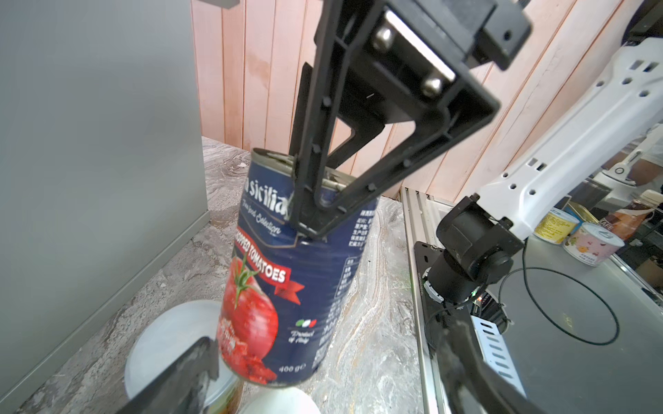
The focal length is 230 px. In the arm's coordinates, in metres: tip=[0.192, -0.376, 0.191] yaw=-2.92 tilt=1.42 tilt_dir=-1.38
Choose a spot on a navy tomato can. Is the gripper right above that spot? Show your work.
Navy tomato can: at (287, 286)
Going straight down, the gripper lands: below the image
Gap right in the image ≈ -0.018 m
Gap up in the image ≈ 0.025 m
Image right, in the arm's axes = (cos(yaw), sin(yaw)) = (cos(-2.92), sin(-2.92)) = (-0.976, -0.220)
Image up, in the arm's axes = (-sin(yaw), cos(yaw)) = (0.220, -0.976)
Move = gap right × image right + gap up × image up = -0.018 × (-0.976, -0.220) + 0.025 × (0.220, -0.976) = (0.023, -0.020) m
Target = tip + move = (0.192, -0.376) + (0.023, -0.020) = (0.215, -0.396) m
Distance to move = √(0.023² + (-0.020)²) = 0.030 m
Lined up (within 0.02 m)? 0.030 ≥ 0.02, so no
